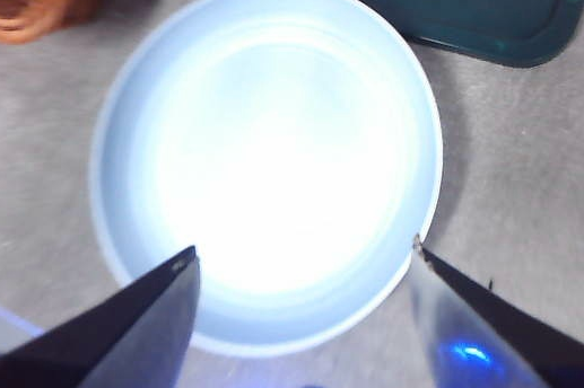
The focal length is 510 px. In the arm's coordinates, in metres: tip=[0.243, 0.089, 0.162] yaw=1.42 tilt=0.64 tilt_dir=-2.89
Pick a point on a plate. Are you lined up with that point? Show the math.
Plate: at (269, 131)
Spot straight below the gripper: (383, 278)
Gap right in the picture ≈ -0.066 m
Gap up in the picture ≈ 0.083 m
Picture right, in the arm's axes = (cos(yaw), sin(yaw)) = (cos(1.42), sin(1.42)) = (0.150, 0.989)
Picture up, in the arm's axes = (-sin(yaw), cos(yaw)) = (-0.989, 0.150)
Move = gap right × picture right + gap up × picture up = -0.066 × (0.150, 0.989) + 0.083 × (-0.989, 0.150) = (-0.092, -0.053) m
Goal = tip + move = (0.243, 0.089) + (-0.092, -0.053) = (0.151, 0.036) m
Distance to move = √((-0.092)² + (-0.053)²) = 0.106 m
Lined up (within 0.02 m)? 0.106 ≥ 0.02, so no
